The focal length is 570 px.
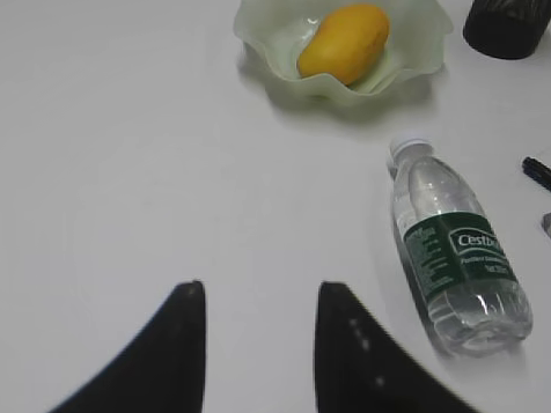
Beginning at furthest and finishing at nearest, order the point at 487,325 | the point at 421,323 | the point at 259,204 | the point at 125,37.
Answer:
the point at 125,37
the point at 259,204
the point at 421,323
the point at 487,325

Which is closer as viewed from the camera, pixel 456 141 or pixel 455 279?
pixel 455 279

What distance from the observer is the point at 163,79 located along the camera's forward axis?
0.540m

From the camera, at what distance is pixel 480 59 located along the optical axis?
598 millimetres

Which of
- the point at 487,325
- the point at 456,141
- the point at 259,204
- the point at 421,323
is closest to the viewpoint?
the point at 487,325

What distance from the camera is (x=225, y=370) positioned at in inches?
14.17

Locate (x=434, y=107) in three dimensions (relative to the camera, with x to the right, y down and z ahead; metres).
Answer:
(0.150, -0.094, 0.542)

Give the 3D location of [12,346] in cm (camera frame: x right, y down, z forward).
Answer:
(-16.5, 8.8, 35.8)

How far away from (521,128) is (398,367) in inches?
19.56

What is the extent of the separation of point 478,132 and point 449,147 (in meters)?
0.037

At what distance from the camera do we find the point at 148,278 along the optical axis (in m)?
0.397

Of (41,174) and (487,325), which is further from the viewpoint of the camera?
(41,174)

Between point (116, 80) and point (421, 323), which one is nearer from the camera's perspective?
point (421, 323)

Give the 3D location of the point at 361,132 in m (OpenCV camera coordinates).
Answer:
(0.077, -0.067, 0.512)

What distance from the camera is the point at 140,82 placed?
21.04 inches

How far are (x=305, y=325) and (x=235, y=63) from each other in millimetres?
294

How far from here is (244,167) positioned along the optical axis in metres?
0.473

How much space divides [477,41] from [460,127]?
137mm

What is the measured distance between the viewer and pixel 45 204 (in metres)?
0.432

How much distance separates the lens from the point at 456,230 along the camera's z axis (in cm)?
38.2

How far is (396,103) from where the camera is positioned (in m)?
0.542

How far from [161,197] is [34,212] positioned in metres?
0.096

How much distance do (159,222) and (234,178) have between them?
74 millimetres
